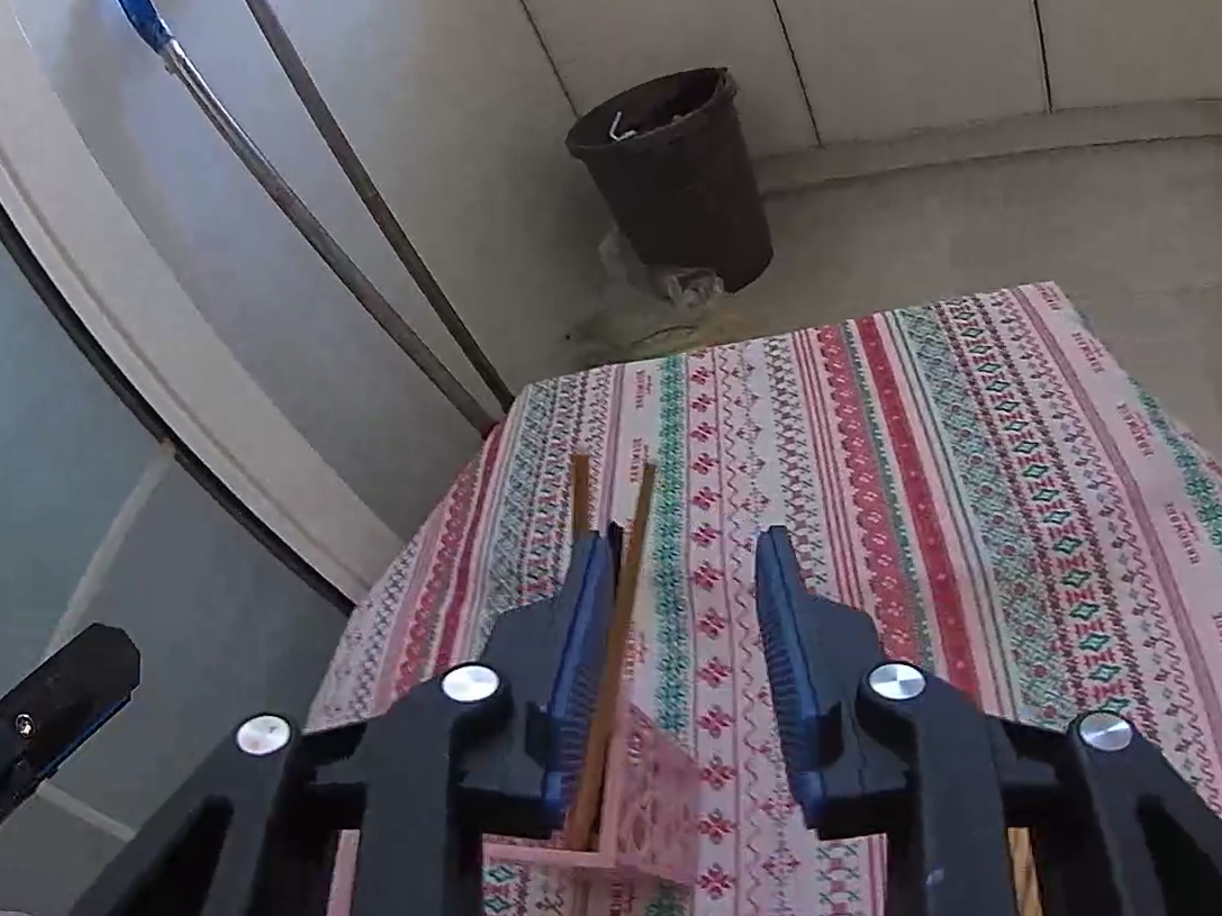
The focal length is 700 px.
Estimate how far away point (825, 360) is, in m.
0.48
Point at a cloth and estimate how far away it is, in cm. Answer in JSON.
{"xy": [968, 474], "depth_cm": 36.5}
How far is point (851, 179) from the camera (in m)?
1.16
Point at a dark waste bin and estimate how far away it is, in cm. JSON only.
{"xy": [662, 150], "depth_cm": 87.1}
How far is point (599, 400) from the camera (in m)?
0.54
